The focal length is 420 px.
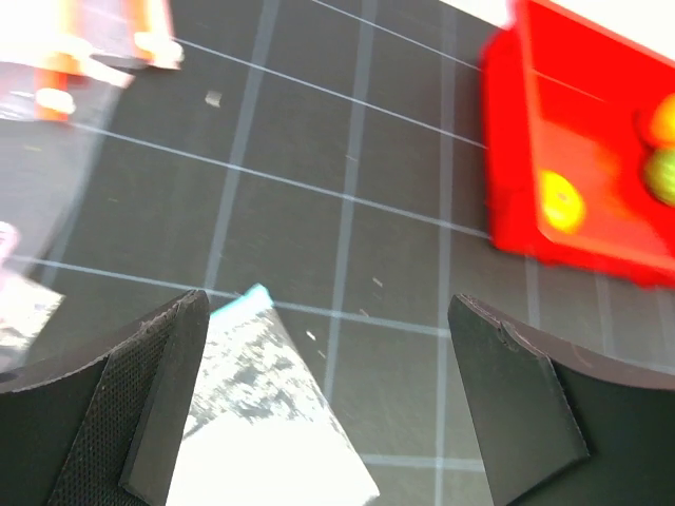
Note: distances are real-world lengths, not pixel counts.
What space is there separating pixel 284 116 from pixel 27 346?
0.261 metres

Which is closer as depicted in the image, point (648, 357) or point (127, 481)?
point (127, 481)

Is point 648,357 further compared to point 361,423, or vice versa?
point 648,357

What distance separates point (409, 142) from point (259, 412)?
28.7 centimetres

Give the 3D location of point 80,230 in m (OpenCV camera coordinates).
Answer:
(-0.181, -0.017, 0.288)

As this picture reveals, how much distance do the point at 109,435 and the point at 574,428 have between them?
90mm

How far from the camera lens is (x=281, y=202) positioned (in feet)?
1.144

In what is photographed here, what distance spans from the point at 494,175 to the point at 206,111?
11.38 inches

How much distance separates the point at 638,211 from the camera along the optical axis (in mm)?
518

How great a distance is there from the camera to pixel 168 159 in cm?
32.4

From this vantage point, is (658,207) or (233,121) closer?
(233,121)

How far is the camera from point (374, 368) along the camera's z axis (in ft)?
1.107

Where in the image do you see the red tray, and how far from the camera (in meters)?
(570, 158), 0.498 meters

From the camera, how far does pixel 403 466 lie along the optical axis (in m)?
0.323

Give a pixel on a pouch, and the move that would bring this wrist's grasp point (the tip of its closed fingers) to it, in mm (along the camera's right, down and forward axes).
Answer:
[264,422], offset (-50, 101, 146)

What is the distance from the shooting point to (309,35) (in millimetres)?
411

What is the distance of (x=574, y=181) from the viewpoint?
19.22 inches

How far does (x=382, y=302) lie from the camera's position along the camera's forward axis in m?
0.357

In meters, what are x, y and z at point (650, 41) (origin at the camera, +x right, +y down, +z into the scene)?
(0.421, -0.289, 0.554)
